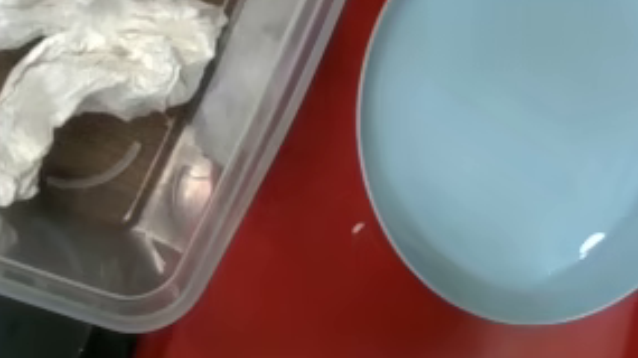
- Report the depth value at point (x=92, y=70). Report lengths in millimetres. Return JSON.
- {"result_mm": 236}
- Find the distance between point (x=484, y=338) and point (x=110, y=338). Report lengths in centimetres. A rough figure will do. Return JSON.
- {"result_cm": 17}
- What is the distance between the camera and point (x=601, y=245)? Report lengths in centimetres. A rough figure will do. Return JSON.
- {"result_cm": 35}
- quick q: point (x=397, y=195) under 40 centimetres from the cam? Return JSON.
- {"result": true}
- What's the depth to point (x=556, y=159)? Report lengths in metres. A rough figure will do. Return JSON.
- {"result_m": 0.34}
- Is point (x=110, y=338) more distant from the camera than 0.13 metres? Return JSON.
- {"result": true}
